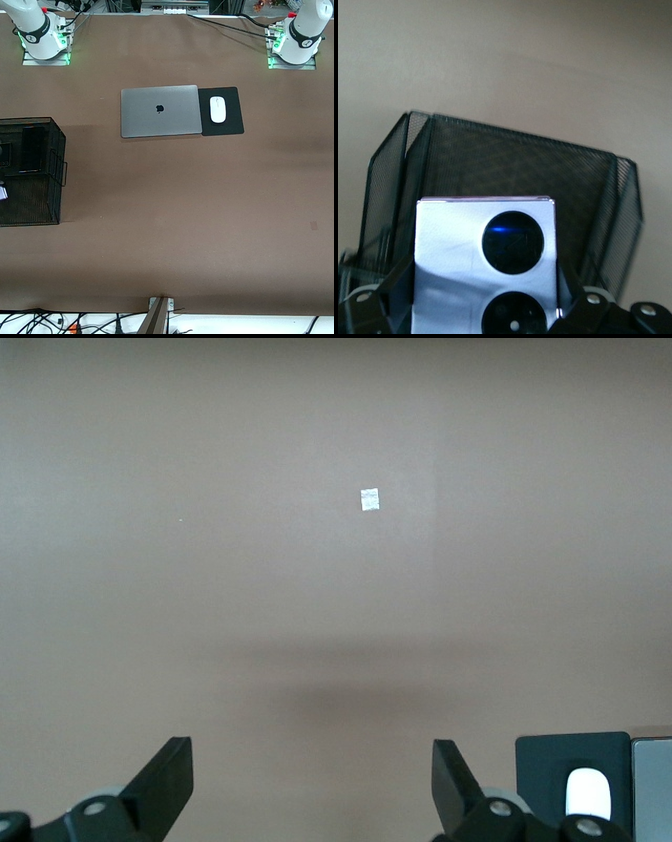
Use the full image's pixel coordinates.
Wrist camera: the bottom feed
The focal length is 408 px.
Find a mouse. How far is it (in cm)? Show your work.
Location: (588, 795)
Opposite edges: (566, 793), (609, 793)
Apparent size = 609 - 566 = 43 px
Real size ≈ 5.7 cm
Depth = focal length · real size / apparent size = 408 · 5.7 / 43 = 54.1 cm
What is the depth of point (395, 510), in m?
0.572
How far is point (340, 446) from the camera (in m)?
0.567
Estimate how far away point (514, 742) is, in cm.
59.1
